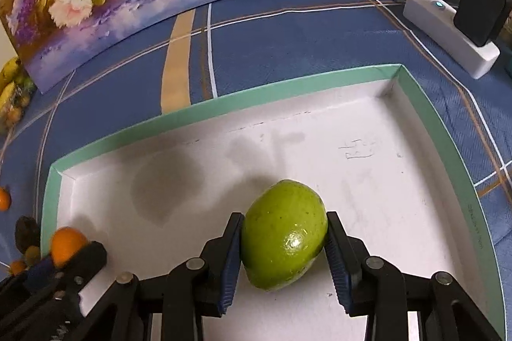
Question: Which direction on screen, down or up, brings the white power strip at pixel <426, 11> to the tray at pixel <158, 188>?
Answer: down

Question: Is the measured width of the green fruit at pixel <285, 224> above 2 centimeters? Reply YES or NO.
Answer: YES

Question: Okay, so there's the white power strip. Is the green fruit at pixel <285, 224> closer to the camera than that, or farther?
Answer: closer

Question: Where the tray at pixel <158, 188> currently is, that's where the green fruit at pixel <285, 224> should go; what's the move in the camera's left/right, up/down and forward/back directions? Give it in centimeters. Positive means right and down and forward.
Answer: (-8.5, -0.6, +5.2)

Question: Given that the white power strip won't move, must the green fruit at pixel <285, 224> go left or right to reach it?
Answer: right

